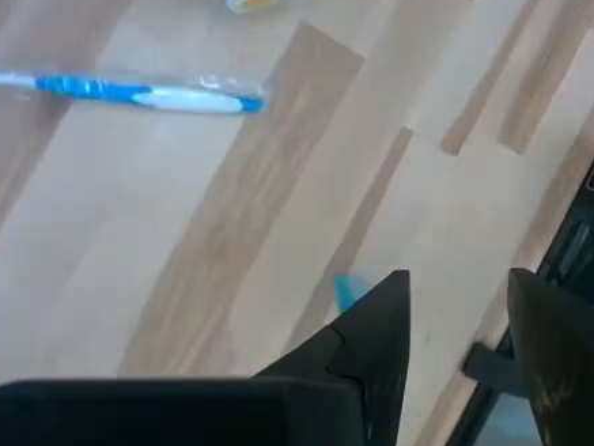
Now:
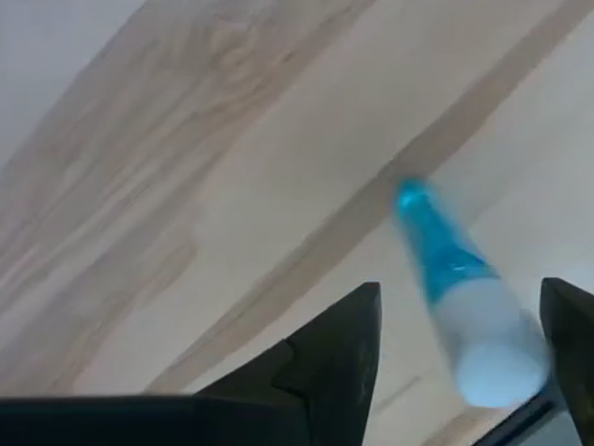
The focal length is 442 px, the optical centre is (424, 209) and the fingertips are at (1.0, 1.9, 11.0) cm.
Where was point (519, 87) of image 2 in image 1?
[379, 210]
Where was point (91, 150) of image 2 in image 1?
[169, 317]
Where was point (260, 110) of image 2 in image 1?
[248, 267]
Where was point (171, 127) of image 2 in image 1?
[205, 293]
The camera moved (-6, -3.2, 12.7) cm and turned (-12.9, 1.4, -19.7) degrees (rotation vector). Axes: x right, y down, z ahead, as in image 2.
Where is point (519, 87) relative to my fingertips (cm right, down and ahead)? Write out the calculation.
Same point in image 1: (379, 210)
Lens distortion: small
Without the rotation = (379, 210) rotated by (12.9, -1.4, 19.7) degrees = (387, 93)
Disparity in x = 387 − 519 = -132 px
Pixels from centre = 387 − 424 = -37 px
Depth = (focal length × move right − pixels from centre × move ahead) ÷ disparity = (442 × (-6) − (-37) × 12.7) ÷ (-132) = (-2652 − (-469.9)) ÷ (-132) = -2182.1 ÷ (-132) = 16.5 cm
Right of the camera = (x − centre x) × depth ÷ focal length = (519 − 424) × 16.5 ÷ 442 = 3.5 cm
Down from the camera = (y − centre y) × depth ÷ focal length = (87 − 209) × 16.5 ÷ 442 = -4.6 cm
From the fingertips = (right, down, depth) − fingertips = (3.5, -4.6, 16.5) − (1.0, 1.9, 11.0) = (2.5, -6.5, 5.5) cm
Between the fingers? no
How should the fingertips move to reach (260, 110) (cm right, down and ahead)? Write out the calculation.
Same point in image 1: (248, 267)
Lens distortion: small, but the point shifts too little to triangulate reliably
Depth by eye ≈ 15.0 cm
Right of the camera = (x − centre x) × depth ÷ focal length = (260 − 424) × 15.0 ÷ 442 = -5.6 cm
Down from the camera = (y − centre y) × depth ÷ focal length = (110 − 209) × 15.0 ÷ 442 = -3.4 cm
From the fingertips = (right, down, depth) − fingertips = (-5.6, -3.4, 15.0) − (1.0, 1.9, 11.0) = (-6.6, -5.3, 4.0) cm
Between the fingers? no
